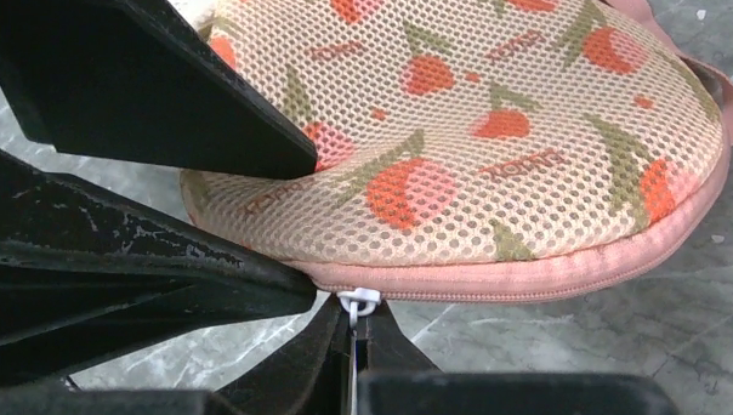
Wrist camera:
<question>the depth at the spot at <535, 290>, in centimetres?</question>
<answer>The z-distance from the camera to the spot at <535, 290> is 12 cm.</answer>
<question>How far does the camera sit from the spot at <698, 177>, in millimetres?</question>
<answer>From where the picture was taken, the spot at <698, 177> is about 136 mm away.</answer>
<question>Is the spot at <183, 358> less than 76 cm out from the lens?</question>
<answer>Yep.</answer>
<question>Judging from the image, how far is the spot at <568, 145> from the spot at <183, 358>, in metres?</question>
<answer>The distance of the spot at <568, 145> from the spot at <183, 358> is about 0.26 m.</answer>
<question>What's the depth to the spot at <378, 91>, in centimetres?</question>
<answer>Along the camera's viewing axis, the spot at <378, 91> is 17 cm out.</answer>
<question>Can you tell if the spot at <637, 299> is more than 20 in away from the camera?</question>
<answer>Nope.</answer>
